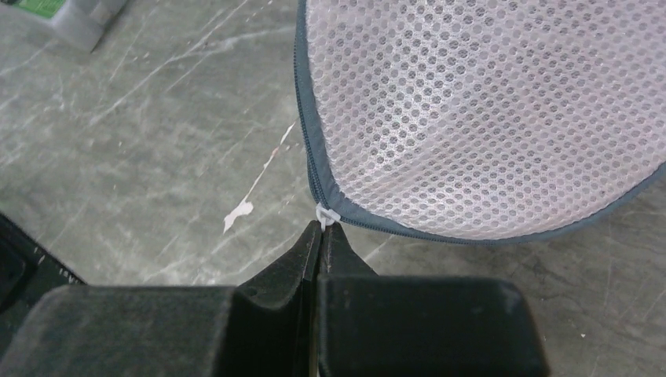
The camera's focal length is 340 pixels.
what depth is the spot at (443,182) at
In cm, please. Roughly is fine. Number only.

12

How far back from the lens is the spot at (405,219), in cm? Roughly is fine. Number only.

13

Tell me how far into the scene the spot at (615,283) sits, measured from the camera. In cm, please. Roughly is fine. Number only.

23

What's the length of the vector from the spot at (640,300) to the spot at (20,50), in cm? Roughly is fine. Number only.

65

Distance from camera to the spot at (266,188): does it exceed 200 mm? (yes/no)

yes

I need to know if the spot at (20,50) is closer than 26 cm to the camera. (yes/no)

no

